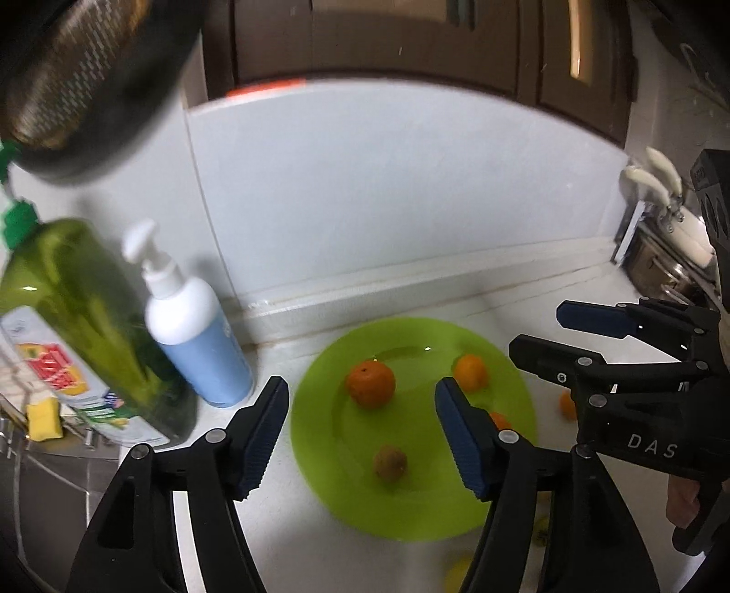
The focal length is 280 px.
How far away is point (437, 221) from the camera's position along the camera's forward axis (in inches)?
10.93

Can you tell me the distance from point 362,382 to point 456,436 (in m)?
0.142

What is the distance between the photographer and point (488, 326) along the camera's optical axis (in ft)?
1.035

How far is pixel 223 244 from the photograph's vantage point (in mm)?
225

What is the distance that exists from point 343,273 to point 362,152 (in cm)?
12.6

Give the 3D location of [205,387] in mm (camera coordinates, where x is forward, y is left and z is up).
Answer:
(201, 129, -64)

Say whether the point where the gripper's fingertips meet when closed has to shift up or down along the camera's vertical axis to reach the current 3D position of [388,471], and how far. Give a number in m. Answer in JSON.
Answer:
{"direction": "down", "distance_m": 0.084}

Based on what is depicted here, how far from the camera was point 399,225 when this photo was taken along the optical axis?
26.9cm

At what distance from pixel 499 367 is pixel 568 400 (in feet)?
0.280

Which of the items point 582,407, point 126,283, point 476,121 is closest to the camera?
point 582,407

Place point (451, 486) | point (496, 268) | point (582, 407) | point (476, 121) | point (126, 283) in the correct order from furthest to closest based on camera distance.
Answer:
1. point (496, 268)
2. point (476, 121)
3. point (451, 486)
4. point (126, 283)
5. point (582, 407)

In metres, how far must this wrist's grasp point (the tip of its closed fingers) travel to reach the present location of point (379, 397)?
0.104

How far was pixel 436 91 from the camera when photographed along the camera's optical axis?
180mm

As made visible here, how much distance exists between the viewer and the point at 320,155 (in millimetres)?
199

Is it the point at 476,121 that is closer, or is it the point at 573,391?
the point at 573,391

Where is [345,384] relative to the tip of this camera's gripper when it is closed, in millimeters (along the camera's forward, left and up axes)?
(121, 14, -34)

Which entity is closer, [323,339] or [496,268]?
[323,339]

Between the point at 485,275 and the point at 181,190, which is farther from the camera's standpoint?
the point at 485,275

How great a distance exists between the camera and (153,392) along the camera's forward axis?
17.1cm

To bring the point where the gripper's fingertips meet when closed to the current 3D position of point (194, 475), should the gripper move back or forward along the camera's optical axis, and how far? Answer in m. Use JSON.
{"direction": "back", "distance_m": 0.075}

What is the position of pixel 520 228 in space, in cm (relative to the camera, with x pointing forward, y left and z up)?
(31.8, -21.1, 10.8)

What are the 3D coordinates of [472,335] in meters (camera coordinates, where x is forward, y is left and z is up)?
(0.279, -0.117, -0.028)

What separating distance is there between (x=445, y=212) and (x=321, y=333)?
0.623 feet

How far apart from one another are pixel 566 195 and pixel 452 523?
1.382ft

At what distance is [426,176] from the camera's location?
238mm

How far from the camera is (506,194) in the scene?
0.275 m

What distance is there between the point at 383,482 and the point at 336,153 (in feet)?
0.871
